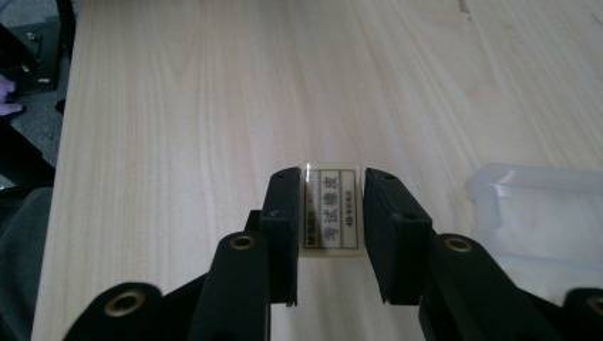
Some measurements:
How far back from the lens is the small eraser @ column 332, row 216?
9.5 cm.
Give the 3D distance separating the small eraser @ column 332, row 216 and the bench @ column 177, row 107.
13.0 cm.
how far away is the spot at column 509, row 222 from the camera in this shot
15.2 cm.
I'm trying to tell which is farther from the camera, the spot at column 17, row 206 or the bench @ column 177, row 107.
The spot at column 17, row 206.
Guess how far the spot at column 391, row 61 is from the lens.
19.4 cm.
